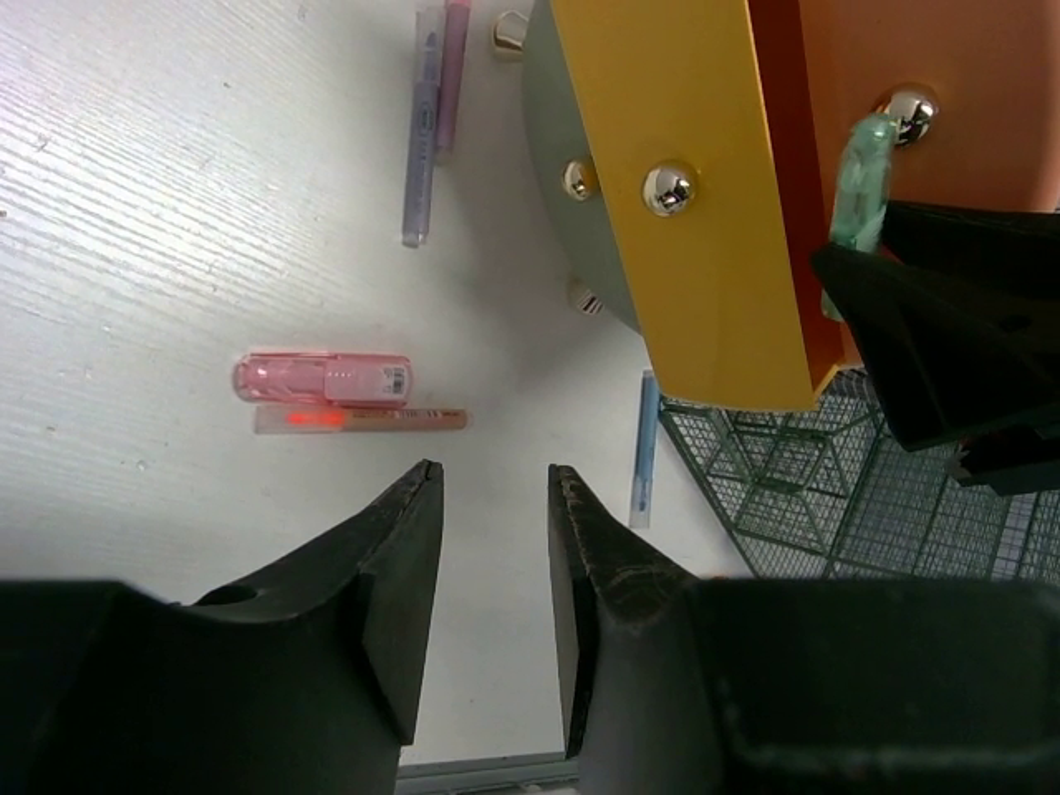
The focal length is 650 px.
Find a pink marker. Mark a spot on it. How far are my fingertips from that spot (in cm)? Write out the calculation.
Where the fingertips would meet: pixel (494, 477), depth ≈ 14.9 cm
Pink marker: pixel (325, 380), depth ≈ 30.3 cm
Ahead = object depth - fingertip depth = 30.3 - 14.9 = 15.4 cm
Right of the fingertips ≈ -8.4 cm
Down from the fingertips ≈ -2.8 cm
Straight-line distance = √(ahead² + right² + down²) = √(15.4² + (-8.4)² + (-2.8)²) = 17.8 cm
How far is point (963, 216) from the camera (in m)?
0.221
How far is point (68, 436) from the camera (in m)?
0.246
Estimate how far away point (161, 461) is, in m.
0.268
